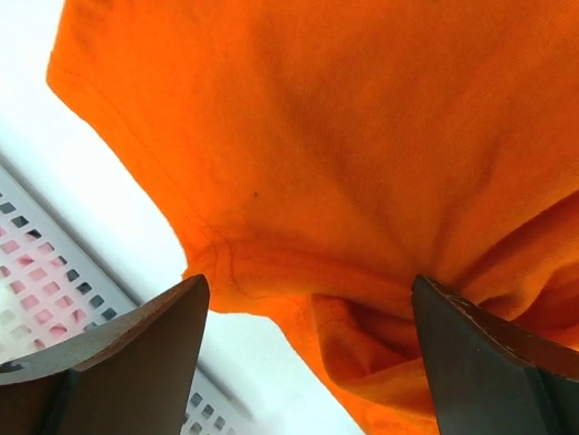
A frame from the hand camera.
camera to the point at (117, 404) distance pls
The point at (117, 404) sits 8.4 cm from the camera.
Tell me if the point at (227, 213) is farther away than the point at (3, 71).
no
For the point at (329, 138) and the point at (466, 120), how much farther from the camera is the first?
The point at (329, 138) is more remote from the camera than the point at (466, 120) by 2.1 cm.
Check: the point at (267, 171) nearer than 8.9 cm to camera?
no
